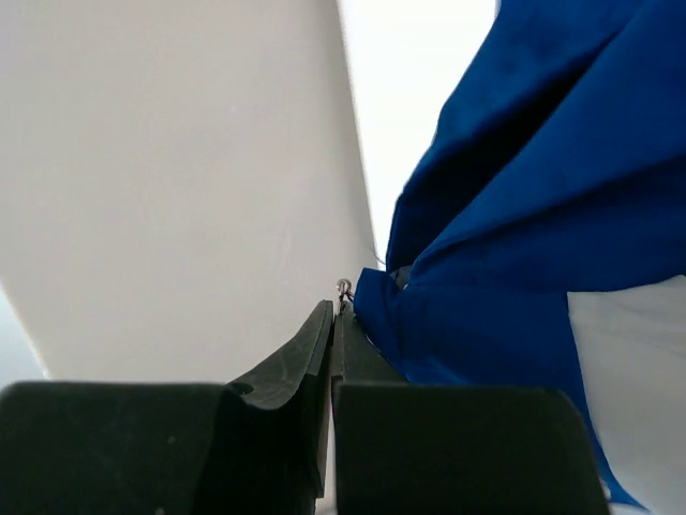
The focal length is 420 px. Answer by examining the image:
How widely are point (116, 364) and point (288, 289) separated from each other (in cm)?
29.7

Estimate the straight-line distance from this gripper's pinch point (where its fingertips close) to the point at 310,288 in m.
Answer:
0.592

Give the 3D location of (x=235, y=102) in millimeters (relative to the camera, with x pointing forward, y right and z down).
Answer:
(610, -171, -221)

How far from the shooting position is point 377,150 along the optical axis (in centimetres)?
59.2

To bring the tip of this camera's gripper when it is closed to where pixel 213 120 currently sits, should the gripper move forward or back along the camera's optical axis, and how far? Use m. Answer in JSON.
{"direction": "forward", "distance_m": 0.459}

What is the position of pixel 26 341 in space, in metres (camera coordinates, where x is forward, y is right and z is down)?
(0.609, -0.478, 0.128)

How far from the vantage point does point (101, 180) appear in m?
0.582

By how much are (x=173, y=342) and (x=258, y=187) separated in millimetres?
291

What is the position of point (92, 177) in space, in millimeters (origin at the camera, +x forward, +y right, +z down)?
(578, -360, -106)

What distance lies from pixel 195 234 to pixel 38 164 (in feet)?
0.717

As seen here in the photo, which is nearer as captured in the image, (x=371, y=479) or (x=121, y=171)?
(x=371, y=479)

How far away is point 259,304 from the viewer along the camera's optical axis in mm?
715

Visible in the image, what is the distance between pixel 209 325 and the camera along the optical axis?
697mm

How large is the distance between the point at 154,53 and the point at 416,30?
1.192 ft

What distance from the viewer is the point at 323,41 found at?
0.623 metres

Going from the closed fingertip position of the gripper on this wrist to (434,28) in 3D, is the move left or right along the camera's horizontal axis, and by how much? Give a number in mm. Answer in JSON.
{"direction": "right", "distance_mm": 81}

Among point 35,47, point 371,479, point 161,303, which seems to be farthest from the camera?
point 161,303

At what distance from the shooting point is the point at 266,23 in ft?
1.943

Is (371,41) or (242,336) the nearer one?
(371,41)

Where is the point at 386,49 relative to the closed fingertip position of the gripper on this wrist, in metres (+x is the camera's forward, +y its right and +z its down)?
(0.337, 0.045, -0.256)

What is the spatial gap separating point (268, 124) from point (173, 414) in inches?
25.45

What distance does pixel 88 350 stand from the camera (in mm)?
643

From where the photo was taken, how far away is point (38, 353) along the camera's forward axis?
2.030ft

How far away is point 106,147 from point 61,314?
25.7cm

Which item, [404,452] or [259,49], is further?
[259,49]

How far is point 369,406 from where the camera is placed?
0.107 feet

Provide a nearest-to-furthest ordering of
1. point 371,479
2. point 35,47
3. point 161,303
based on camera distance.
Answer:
point 371,479, point 35,47, point 161,303
